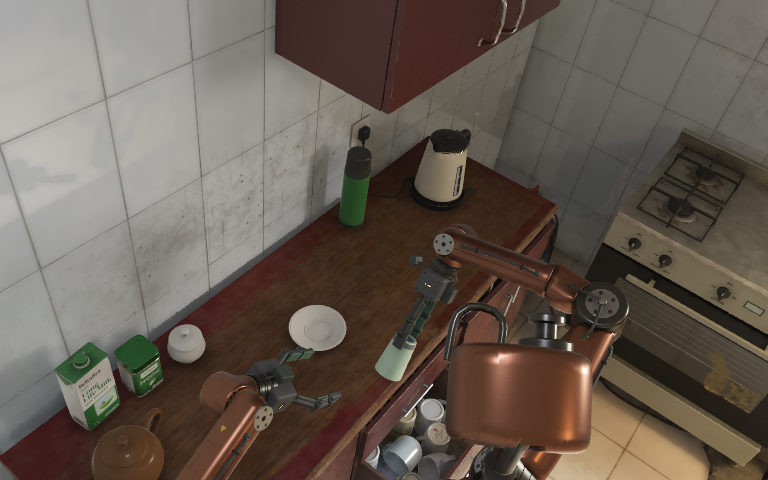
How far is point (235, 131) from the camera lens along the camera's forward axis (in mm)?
1602

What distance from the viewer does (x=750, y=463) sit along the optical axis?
102.40 inches

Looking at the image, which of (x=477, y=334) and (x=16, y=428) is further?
(x=477, y=334)

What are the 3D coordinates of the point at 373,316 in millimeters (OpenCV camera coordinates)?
(-28, 207, 1853)

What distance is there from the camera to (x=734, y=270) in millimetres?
2144

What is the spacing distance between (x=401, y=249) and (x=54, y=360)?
3.203 ft

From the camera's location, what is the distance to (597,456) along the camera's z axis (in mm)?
2581

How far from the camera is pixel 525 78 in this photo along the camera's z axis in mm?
2996

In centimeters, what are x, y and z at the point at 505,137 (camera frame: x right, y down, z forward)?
(57.2, -48.2, 322.5)

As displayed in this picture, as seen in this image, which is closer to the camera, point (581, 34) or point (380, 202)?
point (380, 202)

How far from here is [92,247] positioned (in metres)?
1.42

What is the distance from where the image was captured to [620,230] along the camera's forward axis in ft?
7.59

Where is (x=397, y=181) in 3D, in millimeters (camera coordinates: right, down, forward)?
(45, -194, 2272)

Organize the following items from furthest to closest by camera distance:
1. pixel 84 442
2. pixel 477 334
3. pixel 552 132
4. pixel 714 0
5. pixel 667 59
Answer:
pixel 552 132 → pixel 667 59 → pixel 714 0 → pixel 477 334 → pixel 84 442

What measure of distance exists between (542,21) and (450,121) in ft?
2.06

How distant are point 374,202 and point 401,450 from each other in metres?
0.76

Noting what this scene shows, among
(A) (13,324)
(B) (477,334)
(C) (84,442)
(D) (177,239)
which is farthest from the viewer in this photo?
(B) (477,334)

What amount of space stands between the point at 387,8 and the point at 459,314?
76.4 cm

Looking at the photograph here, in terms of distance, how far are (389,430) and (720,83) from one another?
175.6cm

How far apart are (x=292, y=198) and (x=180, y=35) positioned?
718 mm

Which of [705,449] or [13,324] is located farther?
[705,449]

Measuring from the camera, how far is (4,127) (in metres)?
1.12

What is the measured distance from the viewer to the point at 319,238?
6.683ft
